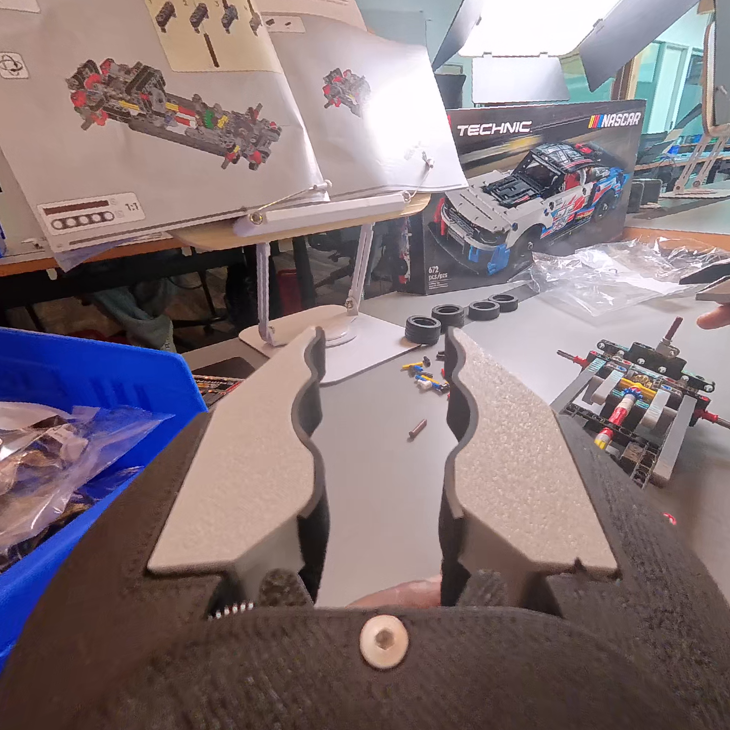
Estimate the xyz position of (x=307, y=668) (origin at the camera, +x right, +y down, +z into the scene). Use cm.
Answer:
(-0.7, 3.6, 4.8)

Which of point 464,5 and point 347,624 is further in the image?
point 464,5

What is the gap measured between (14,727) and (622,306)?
62.3cm

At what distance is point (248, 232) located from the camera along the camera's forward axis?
374mm

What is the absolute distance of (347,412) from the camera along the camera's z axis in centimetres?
37.3

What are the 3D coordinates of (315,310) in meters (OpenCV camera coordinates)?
(-0.076, -0.085, 0.626)

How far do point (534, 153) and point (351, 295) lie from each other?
14.15 inches

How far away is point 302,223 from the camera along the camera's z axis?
39.7cm

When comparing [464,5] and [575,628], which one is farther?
[464,5]

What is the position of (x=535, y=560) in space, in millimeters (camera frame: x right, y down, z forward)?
(27, 31, 62)

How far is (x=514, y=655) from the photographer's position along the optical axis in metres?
0.048

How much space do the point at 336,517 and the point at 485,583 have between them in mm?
218

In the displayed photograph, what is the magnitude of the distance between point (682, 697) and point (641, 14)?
2.600 ft

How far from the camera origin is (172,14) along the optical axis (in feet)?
1.105

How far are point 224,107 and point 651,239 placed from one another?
0.705m

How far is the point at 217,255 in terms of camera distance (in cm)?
165.8

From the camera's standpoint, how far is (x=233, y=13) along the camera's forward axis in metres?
0.359

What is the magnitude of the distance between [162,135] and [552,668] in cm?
40.8

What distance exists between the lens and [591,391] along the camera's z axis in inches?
11.27

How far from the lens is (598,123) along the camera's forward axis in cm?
60.5
